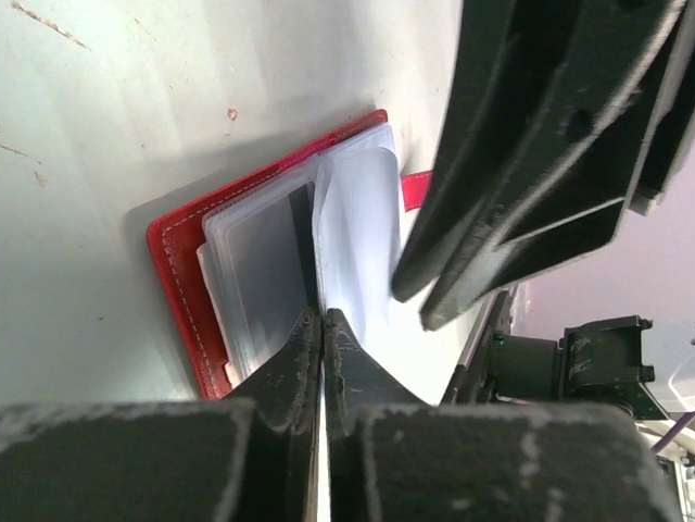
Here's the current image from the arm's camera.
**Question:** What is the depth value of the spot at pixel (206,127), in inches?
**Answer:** ~5.4 in

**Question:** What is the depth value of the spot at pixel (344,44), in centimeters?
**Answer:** ~20.8 cm

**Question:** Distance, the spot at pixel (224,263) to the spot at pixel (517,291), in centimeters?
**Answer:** ~58.3 cm

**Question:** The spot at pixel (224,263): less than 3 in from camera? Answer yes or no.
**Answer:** No

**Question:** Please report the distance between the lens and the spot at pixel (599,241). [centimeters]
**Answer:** ~17.9 cm

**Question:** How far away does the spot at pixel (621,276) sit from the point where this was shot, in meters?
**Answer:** ~0.704 m

